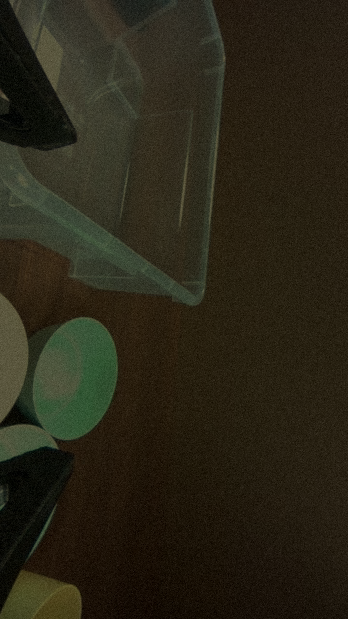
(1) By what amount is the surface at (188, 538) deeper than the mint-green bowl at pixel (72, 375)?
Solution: 215 mm
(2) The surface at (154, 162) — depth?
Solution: 441 mm
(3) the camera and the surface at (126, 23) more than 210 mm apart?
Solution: yes
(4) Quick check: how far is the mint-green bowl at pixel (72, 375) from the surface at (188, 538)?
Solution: 434 mm
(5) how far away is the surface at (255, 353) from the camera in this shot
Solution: 570 mm
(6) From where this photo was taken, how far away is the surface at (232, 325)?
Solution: 595 mm
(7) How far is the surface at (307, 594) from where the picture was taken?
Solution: 485 mm
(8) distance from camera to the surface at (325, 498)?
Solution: 491 mm
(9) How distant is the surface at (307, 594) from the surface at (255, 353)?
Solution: 378 mm
